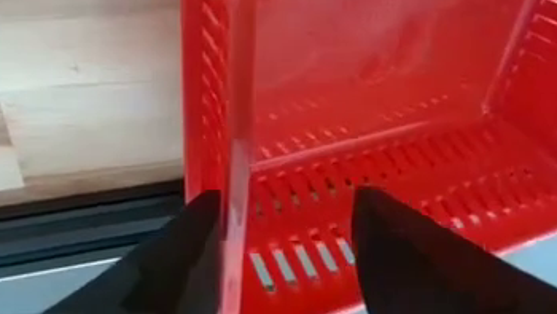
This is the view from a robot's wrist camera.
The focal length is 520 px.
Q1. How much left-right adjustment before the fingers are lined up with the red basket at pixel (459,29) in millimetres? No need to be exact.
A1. right 76

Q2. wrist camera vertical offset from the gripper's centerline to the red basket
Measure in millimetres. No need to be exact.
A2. up 19

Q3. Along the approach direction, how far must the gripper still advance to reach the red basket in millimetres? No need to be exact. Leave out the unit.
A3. 104

